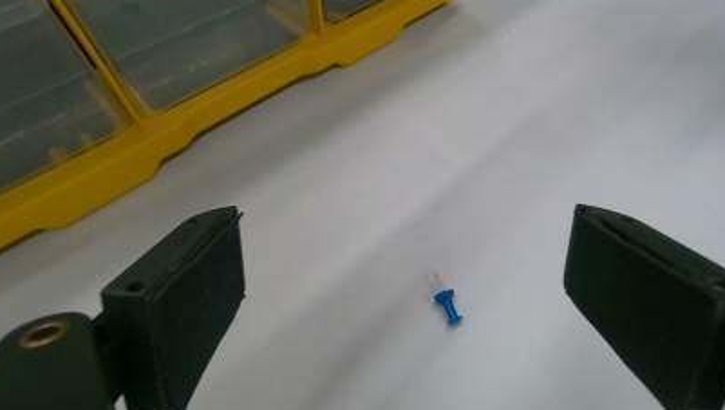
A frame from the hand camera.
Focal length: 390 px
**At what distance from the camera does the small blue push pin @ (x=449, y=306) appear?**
The small blue push pin @ (x=449, y=306) sits about 16.4 cm away.

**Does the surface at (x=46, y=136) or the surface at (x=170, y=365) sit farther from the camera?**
The surface at (x=46, y=136) is further.

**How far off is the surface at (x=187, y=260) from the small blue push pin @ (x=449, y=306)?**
My estimate is 11.9 cm.

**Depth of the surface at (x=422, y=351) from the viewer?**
Somewhere near 15.8 cm.

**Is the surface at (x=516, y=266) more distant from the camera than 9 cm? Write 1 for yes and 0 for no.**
1

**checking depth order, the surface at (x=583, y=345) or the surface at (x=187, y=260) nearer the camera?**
Closer: the surface at (x=187, y=260)

